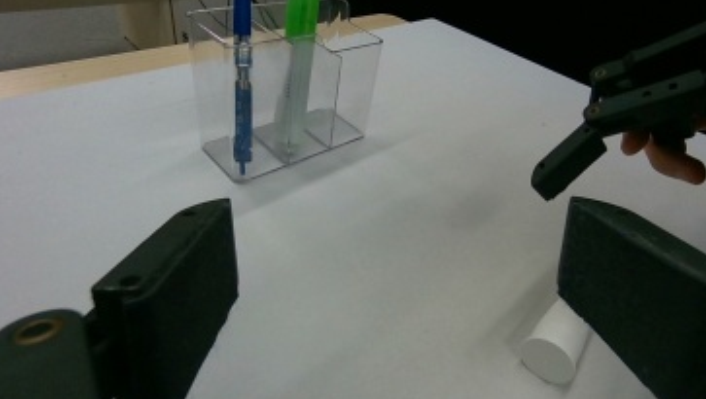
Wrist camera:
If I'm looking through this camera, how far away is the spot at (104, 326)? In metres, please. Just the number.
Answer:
0.066
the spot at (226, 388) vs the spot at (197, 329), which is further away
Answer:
spot at (226, 388)
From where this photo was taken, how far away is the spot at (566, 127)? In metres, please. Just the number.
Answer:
0.440
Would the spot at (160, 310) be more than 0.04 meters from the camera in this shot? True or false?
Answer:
True.
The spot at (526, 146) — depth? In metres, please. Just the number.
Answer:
0.397
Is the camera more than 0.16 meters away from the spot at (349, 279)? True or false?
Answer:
True.
